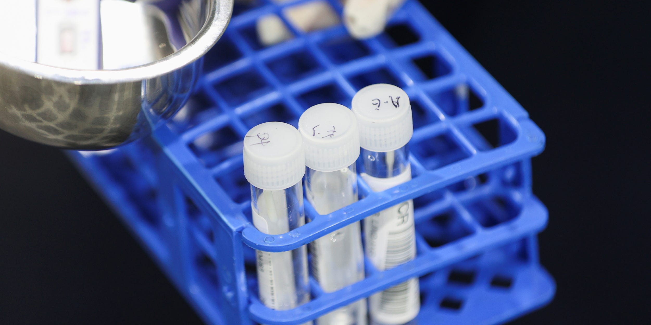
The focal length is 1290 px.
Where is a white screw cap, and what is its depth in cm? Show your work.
Position in the image: (329, 136)
Edge pixels: (323, 103), (335, 170)
Span in the image = sqrt((335 - 323)^2 + (170 - 103)^2) = 68 px
True span: about 2.0 cm
Distance from the camera = focal length * true span / span in the image = 1290 * 2.0 / 68 = 37.9 cm
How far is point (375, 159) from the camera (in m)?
0.40
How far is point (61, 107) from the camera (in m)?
0.38
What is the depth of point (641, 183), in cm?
50.0
